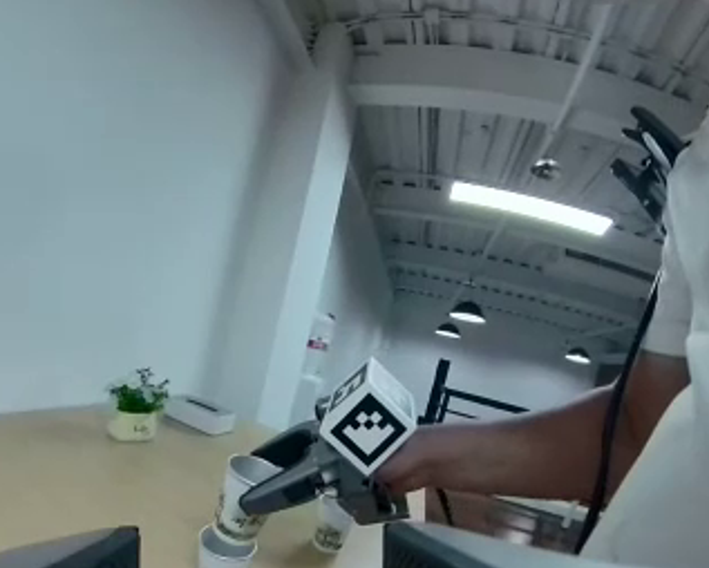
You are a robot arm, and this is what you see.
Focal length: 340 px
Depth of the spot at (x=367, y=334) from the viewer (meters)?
It's roughly 4.873 meters from the lens.
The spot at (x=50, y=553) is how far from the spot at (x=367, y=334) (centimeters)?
Around 487.5 centimeters, point to point.
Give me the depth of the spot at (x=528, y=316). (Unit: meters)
It's 5.105 meters away.
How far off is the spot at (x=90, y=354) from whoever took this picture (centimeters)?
78.5 centimeters from the camera.
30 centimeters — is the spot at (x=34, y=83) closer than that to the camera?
No
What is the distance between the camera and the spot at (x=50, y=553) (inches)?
I'd say 1.9 inches.
